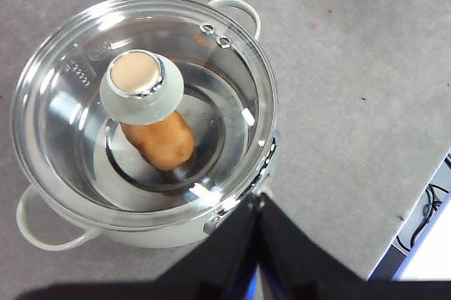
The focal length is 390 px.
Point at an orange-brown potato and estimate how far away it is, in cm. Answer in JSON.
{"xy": [165, 143], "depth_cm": 39.8}
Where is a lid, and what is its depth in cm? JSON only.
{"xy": [75, 152], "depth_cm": 40.1}
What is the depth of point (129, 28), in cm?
40.2
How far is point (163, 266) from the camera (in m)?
0.447
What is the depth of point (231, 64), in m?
0.423
